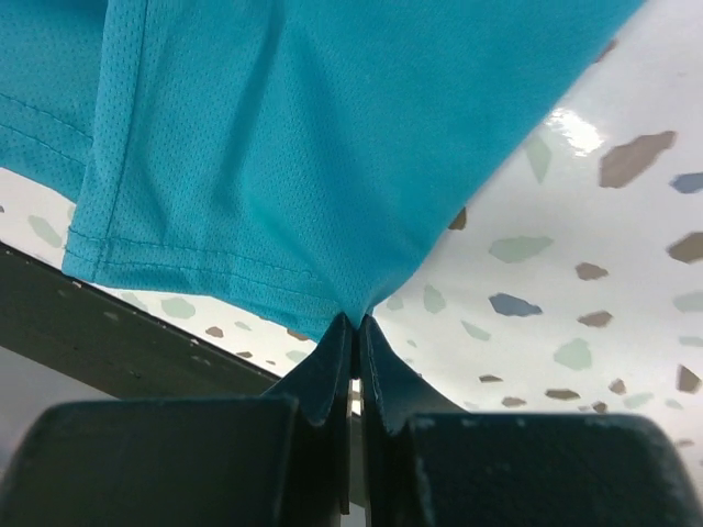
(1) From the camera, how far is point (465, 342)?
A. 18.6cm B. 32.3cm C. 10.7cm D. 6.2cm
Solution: A
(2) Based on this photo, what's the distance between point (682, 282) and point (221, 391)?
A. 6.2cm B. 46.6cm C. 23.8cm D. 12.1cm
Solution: C
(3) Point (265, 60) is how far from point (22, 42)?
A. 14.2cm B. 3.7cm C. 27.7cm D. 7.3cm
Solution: D
